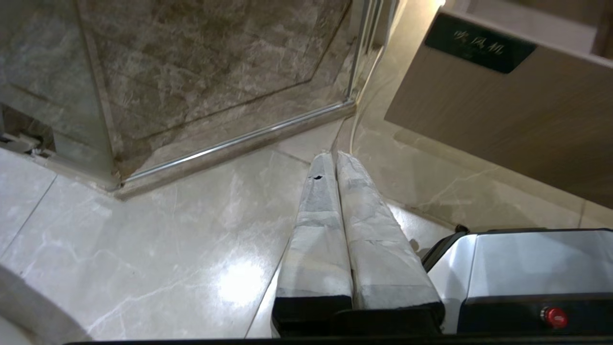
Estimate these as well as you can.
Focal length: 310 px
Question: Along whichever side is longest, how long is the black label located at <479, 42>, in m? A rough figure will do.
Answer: 0.09 m

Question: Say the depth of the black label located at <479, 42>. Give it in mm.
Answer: 301 mm

